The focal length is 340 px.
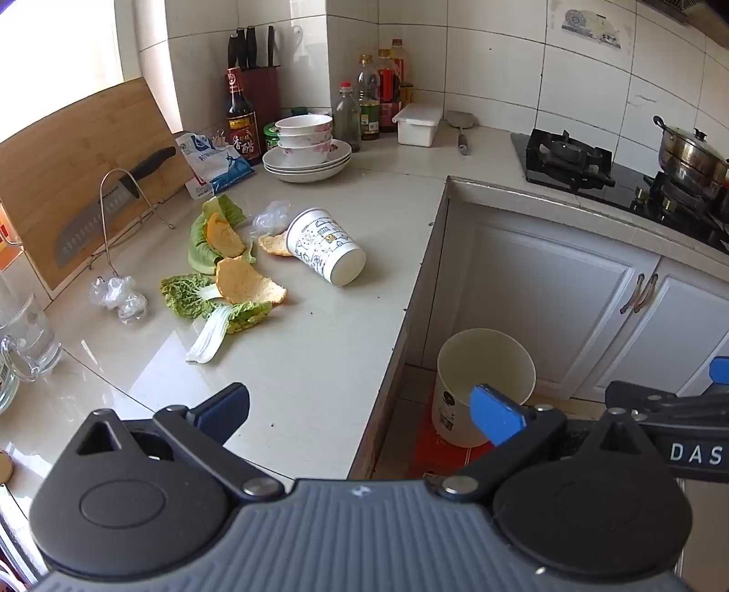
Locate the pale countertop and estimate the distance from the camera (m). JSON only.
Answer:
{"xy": [319, 346], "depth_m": 0.342}

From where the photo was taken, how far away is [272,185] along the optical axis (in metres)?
0.63

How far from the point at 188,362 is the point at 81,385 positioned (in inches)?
6.16

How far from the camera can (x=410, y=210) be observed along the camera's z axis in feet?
1.78

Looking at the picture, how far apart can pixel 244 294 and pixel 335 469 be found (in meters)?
0.23

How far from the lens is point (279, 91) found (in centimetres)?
73.2

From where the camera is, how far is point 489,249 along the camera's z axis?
2.621 feet

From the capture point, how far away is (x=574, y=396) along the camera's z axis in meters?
1.05

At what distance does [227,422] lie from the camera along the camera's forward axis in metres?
0.11

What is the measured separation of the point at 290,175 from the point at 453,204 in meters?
0.38

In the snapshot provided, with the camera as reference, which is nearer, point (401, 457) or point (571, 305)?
point (571, 305)

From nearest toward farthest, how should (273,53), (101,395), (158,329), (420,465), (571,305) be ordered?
(101,395)
(158,329)
(273,53)
(571,305)
(420,465)

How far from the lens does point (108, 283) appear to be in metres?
0.36

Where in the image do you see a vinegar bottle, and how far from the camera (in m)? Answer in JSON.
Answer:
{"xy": [241, 115], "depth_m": 0.637}

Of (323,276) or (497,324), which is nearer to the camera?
(323,276)

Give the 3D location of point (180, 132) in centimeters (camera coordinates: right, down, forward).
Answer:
(-37.2, -35.8, 56.2)

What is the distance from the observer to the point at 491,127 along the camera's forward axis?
3.298 feet

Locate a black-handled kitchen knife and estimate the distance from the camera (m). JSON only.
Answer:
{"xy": [113, 200], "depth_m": 0.420}

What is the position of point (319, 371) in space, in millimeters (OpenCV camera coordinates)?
(-40, 62, 321)

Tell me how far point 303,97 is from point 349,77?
0.15m
